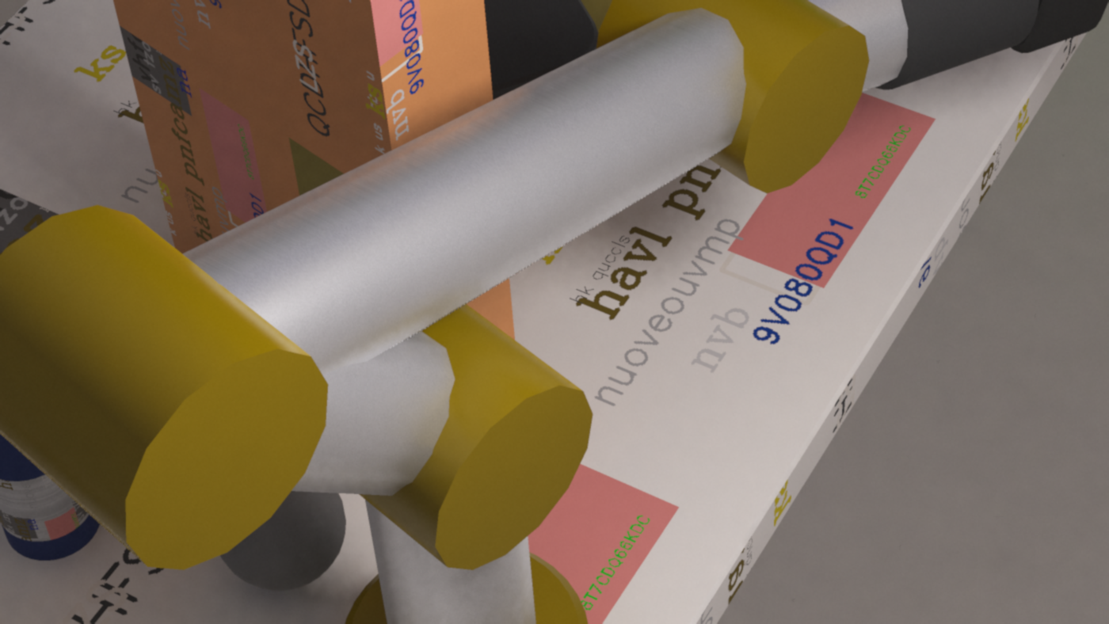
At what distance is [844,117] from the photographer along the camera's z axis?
1.012 meters

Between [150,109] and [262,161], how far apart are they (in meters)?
0.078

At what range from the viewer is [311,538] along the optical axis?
100.3 centimetres

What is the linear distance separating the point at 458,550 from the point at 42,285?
20.1 centimetres

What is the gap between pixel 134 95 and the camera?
1242mm

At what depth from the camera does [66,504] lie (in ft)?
3.385

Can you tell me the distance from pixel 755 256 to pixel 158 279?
49.0cm

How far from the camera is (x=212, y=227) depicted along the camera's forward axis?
1.102m

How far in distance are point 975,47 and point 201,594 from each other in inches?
16.11

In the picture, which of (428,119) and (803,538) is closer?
(428,119)

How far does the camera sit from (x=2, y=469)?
100.4cm

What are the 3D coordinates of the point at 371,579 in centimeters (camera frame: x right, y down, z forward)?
(-7.9, 11.6, 104.0)

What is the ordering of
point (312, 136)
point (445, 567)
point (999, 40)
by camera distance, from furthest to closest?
point (999, 40), point (312, 136), point (445, 567)

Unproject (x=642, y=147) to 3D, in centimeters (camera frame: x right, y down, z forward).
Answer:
(3.3, -6.1, 89.6)

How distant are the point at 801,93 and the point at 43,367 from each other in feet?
1.262

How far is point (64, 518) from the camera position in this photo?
1037mm

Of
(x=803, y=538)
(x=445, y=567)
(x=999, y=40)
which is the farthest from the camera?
(x=803, y=538)

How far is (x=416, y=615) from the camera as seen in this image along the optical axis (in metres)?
0.918

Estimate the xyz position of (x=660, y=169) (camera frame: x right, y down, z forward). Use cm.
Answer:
(4.0, -5.4, 91.3)

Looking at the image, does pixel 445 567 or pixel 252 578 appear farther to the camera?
pixel 252 578

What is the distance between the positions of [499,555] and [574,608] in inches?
4.92

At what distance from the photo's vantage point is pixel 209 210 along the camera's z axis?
3.585 feet
